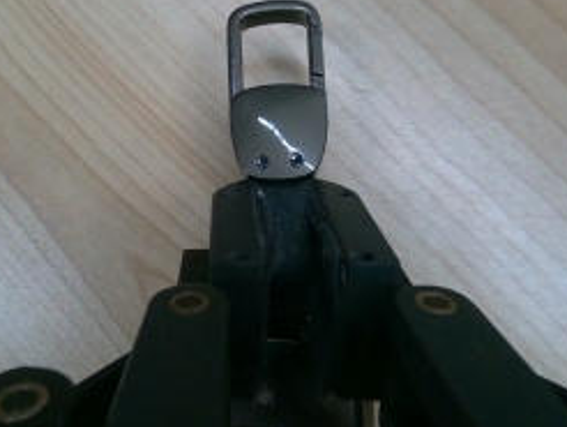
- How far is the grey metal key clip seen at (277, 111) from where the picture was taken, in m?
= 0.087
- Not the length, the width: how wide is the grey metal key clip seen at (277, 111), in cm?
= 1.6
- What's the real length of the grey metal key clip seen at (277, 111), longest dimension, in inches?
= 1.3
